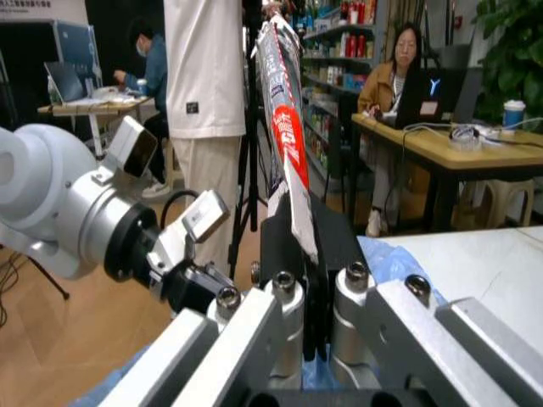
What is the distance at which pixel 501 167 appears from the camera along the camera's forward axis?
1.142 metres

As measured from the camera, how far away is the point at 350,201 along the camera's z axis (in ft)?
6.827

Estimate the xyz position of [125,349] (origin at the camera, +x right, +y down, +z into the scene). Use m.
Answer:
(-0.719, 0.548, 1.374)

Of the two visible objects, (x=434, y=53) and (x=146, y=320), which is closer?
(x=146, y=320)

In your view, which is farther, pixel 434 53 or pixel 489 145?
pixel 434 53

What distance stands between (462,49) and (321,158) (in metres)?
1.558

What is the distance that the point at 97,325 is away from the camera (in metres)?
1.505

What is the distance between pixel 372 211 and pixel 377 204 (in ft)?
0.165

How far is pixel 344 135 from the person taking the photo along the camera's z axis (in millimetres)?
2208

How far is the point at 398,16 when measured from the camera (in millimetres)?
2979

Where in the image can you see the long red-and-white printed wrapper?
[286, 145]

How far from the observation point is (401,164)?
184.7 cm

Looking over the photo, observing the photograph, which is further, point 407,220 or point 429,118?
point 407,220

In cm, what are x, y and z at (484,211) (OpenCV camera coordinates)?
(162.4, 3.9, 205.3)

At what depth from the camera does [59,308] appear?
161.0 centimetres

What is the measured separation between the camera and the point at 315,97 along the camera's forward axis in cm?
365.5

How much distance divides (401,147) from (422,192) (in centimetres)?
118.8

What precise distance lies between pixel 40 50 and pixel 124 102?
203.8 cm
